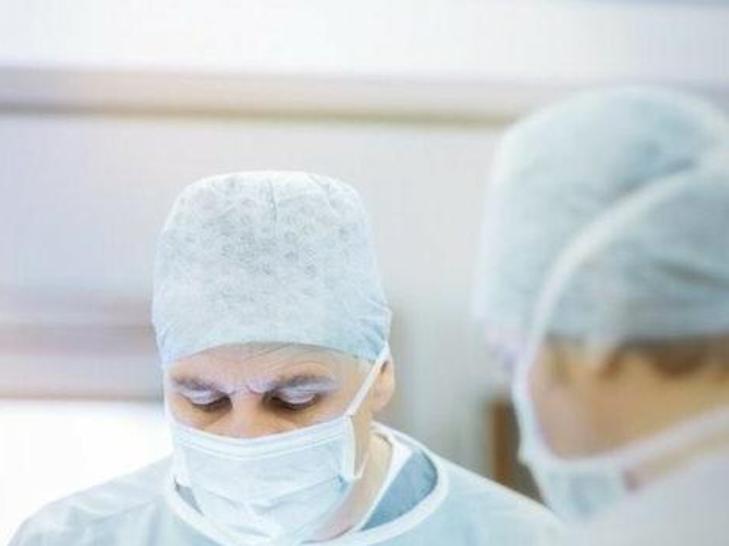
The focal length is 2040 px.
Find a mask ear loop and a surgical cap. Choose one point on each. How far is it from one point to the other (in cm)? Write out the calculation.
Mask ear loop: pixel (352, 411), depth: about 179.7 cm
Surgical cap: pixel (269, 269), depth: about 176.9 cm
Offset across the image: about 14.2 cm
Depth offset = 179.7 - 176.9 = 2.8 cm
Total distance = sqrt(offset across the image^2 + depth offset^2) = sqrt(14.2^2 + 2.8^2) = 14.5 cm
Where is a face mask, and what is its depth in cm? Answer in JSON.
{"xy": [272, 476], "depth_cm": 178.0}
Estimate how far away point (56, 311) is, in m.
1.874
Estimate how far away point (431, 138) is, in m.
1.896
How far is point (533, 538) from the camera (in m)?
1.808
